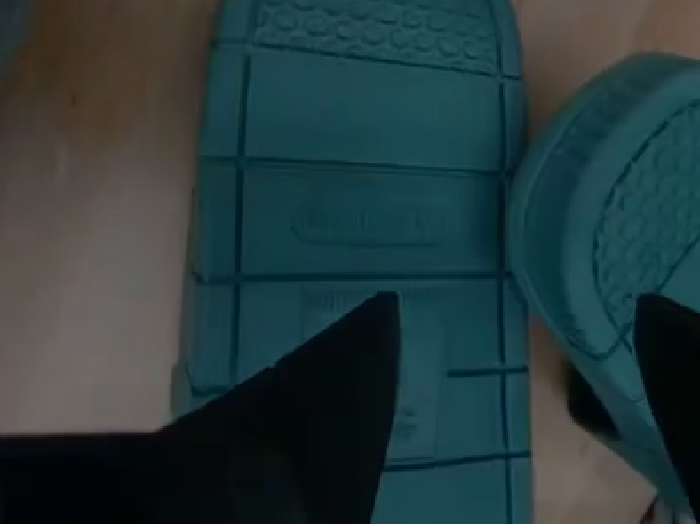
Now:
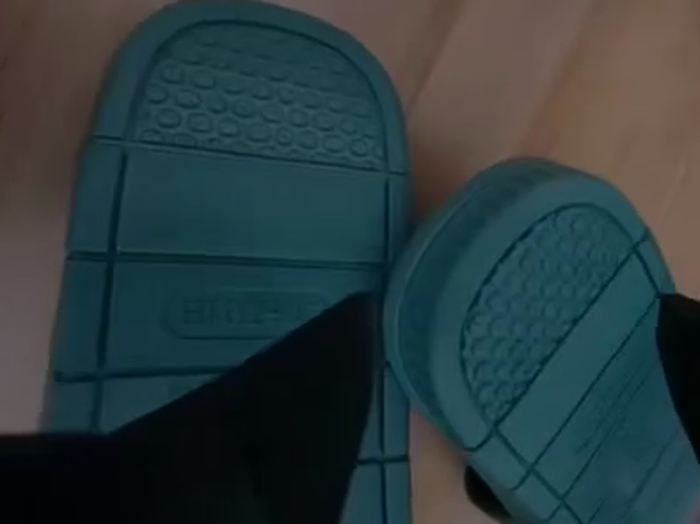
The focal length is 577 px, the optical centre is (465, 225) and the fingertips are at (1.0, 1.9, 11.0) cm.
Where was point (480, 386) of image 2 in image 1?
[610, 290]
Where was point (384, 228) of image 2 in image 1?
[501, 134]
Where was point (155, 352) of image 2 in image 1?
[286, 257]
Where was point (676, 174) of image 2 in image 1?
out of view
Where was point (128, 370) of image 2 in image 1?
[263, 274]
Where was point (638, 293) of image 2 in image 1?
out of view
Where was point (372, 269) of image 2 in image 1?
[490, 176]
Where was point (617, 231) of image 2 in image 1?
out of view
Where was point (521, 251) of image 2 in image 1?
[655, 148]
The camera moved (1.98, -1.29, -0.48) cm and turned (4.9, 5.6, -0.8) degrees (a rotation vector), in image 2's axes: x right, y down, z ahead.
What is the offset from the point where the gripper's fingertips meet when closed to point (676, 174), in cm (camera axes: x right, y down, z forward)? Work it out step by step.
In image 1: out of view, so can't triangulate
Depth by eye ≈ 28.3 cm
Right of the camera = (x − centre x) × depth / focal length = (676 − 465) × 28.3 / 577 = 10.3 cm
Down from the camera = (y − centre y) × depth / focal length = (174 − 225) × 28.3 / 577 = -2.5 cm
From the fingertips = (right, down, depth) − fingertips = (10.3, -2.5, 28.3) − (1.0, 1.9, 11.0) = (9.3, -4.4, 17.3) cm
Between the fingers? no
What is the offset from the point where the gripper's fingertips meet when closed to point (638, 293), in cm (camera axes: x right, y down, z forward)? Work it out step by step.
In image 1: out of view, so can't triangulate
Depth by eye ≈ 16.6 cm
Right of the camera = (x − centre x) × depth / focal length = (638 − 465) × 16.6 / 577 = 5.0 cm
Down from the camera = (y − centre y) × depth / focal length = (293 − 225) × 16.6 / 577 = 2.0 cm
From the fingertips = (right, down, depth) − fingertips = (5.0, 2.0, 16.6) − (1.0, 1.9, 11.0) = (4.0, 0.1, 5.6) cm
Between the fingers? no
